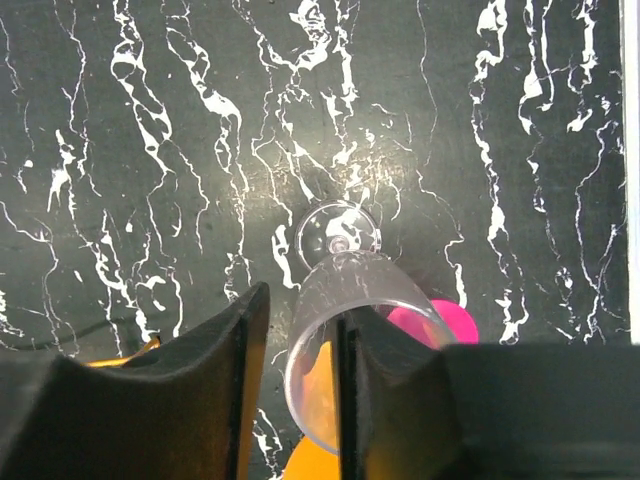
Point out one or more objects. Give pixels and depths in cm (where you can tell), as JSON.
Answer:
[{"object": "clear wine glass", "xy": [345, 285]}, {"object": "black marbled table", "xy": [151, 150], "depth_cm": 30.6}]

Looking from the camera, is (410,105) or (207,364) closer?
(207,364)

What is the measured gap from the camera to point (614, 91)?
30.9cm

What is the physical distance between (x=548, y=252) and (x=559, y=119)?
0.353 ft

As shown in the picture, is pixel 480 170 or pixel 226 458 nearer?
pixel 226 458

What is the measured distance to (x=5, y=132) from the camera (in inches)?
11.85

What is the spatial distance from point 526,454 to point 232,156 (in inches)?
11.95

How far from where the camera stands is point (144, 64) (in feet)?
0.973

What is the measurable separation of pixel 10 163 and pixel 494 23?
391mm

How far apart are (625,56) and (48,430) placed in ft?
1.350

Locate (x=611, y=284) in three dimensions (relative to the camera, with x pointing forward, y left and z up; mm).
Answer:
(332, -248, -35)

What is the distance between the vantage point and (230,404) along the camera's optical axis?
78 millimetres

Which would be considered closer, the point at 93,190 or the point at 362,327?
the point at 362,327

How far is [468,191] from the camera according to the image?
317mm

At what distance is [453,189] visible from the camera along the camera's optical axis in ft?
1.039

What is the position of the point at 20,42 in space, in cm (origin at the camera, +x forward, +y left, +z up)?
(29.2, 22.5, 15.1)

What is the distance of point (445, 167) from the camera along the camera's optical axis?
314 mm

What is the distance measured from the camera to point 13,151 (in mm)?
303
